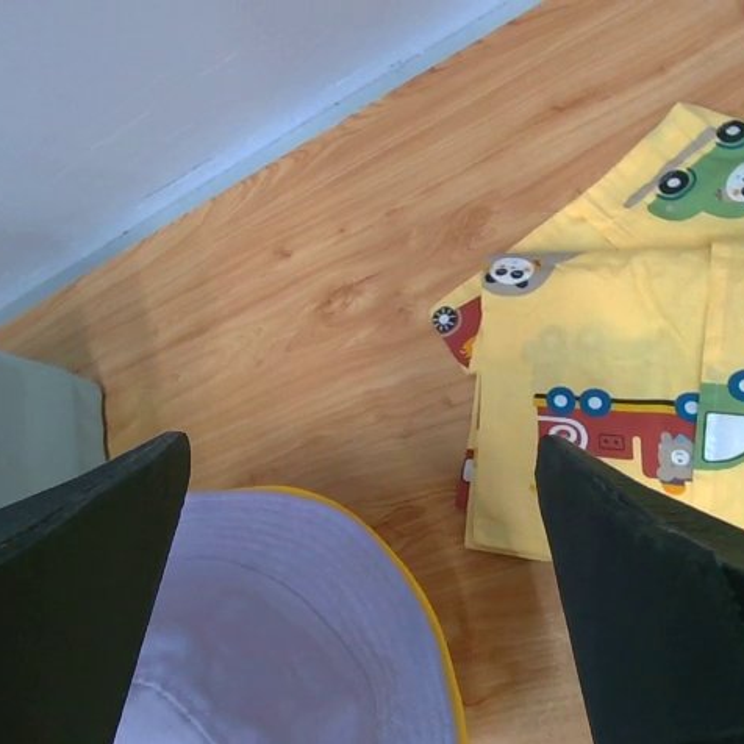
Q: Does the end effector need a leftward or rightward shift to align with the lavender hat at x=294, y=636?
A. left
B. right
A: A
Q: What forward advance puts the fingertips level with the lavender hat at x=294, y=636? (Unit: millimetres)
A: 5 millimetres
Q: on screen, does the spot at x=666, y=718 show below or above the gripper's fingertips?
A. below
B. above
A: A
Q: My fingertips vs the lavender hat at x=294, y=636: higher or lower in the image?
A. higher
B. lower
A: A
